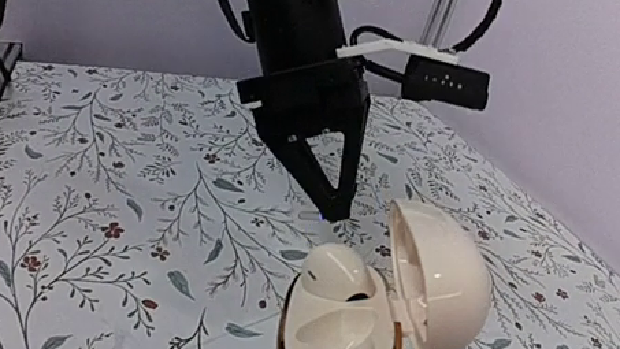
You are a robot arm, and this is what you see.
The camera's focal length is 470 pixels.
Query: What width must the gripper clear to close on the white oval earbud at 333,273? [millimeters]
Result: 14
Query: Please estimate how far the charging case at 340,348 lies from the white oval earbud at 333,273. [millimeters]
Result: 21
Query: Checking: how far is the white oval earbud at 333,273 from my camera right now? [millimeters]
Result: 93
